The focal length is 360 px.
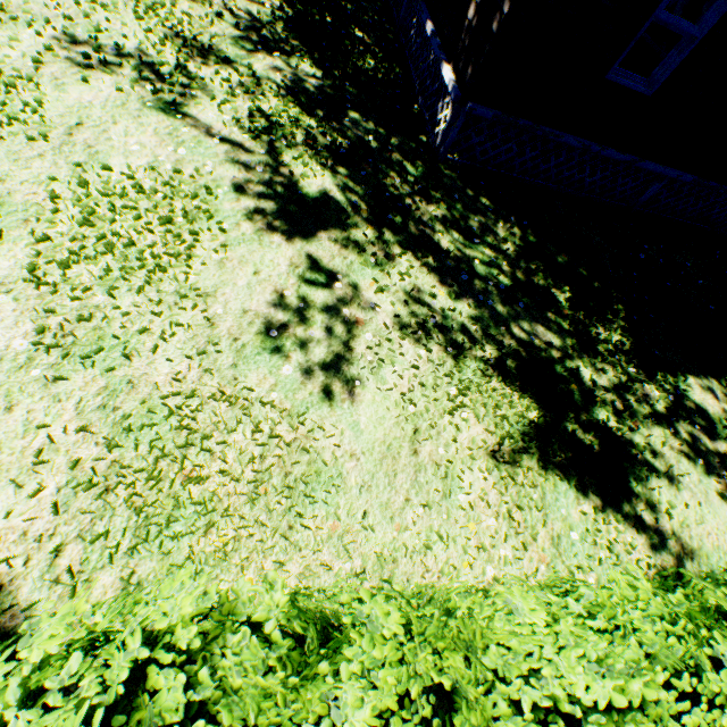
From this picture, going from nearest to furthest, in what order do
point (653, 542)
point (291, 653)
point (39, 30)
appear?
point (291, 653) → point (653, 542) → point (39, 30)

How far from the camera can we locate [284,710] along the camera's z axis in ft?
4.31

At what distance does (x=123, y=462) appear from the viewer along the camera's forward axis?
120 inches

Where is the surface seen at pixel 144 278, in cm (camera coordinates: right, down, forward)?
(-230, -89, 383)

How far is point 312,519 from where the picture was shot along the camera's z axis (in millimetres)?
3291

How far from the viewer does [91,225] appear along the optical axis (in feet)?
13.0

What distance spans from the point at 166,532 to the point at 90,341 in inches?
75.5

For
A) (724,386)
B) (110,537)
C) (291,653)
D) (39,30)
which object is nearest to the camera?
(291,653)

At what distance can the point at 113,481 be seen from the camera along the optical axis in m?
2.97

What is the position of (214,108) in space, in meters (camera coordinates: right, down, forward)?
(-2.29, -3.91, 5.57)

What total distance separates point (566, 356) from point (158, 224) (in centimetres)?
568

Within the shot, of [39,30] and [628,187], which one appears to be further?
[628,187]

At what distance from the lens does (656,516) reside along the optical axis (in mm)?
4453

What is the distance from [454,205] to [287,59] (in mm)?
4319

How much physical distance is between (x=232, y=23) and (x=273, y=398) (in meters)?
7.71

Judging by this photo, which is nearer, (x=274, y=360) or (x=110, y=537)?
(x=110, y=537)

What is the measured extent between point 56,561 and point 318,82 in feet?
26.6

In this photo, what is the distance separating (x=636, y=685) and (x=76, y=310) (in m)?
4.76

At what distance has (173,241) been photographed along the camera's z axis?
412cm

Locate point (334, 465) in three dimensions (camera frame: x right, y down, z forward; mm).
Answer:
(-285, 1002, 3582)

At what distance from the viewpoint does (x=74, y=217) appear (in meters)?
3.97

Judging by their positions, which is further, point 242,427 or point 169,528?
point 242,427

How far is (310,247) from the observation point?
484cm
